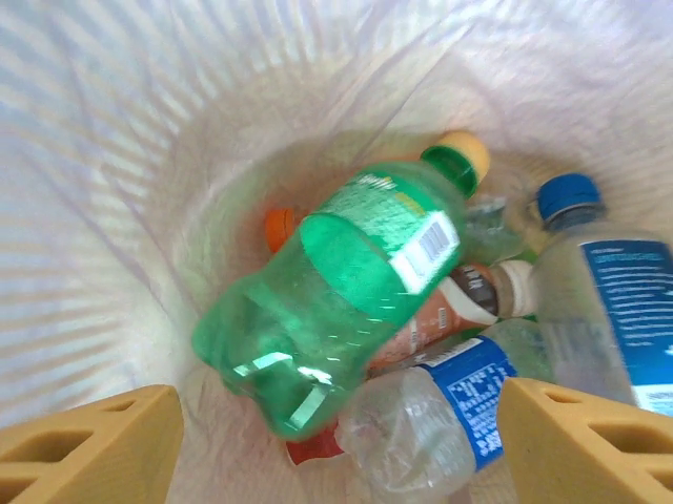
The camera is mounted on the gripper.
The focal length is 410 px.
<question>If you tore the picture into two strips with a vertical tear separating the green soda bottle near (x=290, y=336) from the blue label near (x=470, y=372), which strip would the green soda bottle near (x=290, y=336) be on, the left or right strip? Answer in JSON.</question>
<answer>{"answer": "left"}</answer>
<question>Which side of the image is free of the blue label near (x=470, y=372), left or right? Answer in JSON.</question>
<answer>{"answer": "left"}</answer>
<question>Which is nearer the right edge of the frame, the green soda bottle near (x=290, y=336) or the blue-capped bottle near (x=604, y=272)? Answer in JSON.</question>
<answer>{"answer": "the blue-capped bottle"}</answer>
